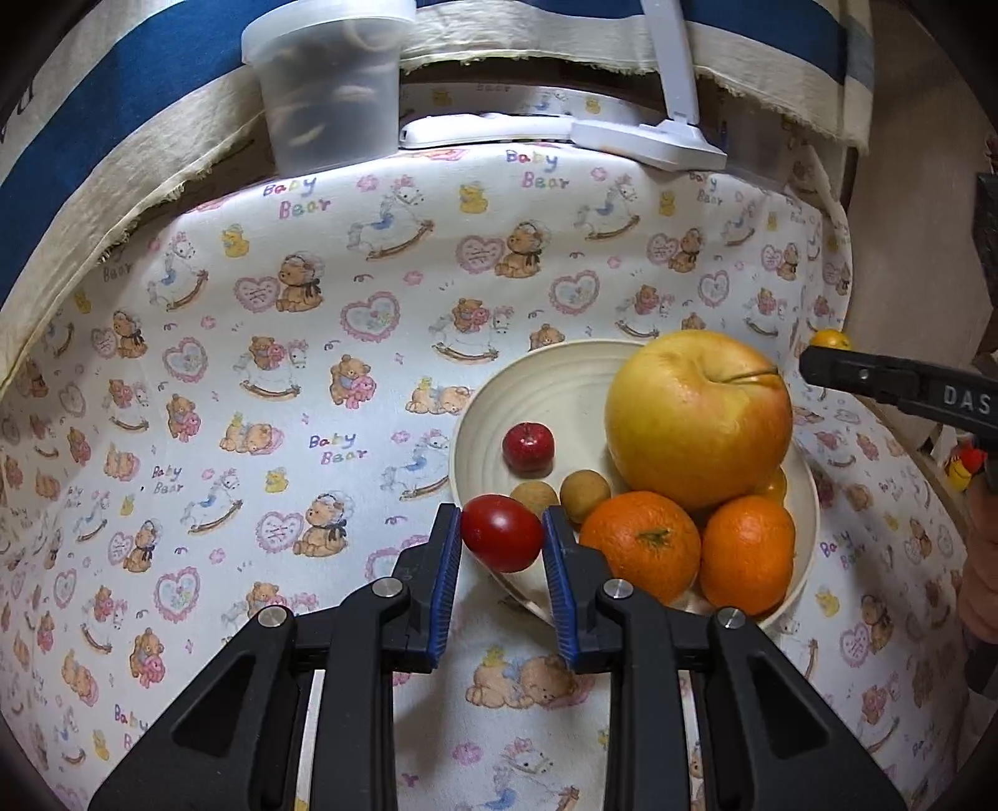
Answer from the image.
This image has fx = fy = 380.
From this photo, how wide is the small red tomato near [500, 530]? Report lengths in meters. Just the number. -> 0.027
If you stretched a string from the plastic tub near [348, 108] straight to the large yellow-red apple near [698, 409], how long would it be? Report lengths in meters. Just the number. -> 0.222
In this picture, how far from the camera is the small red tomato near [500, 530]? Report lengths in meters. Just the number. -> 0.109
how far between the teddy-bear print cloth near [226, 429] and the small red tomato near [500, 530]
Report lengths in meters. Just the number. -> 0.210
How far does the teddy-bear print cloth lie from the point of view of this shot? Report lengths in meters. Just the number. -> 0.210
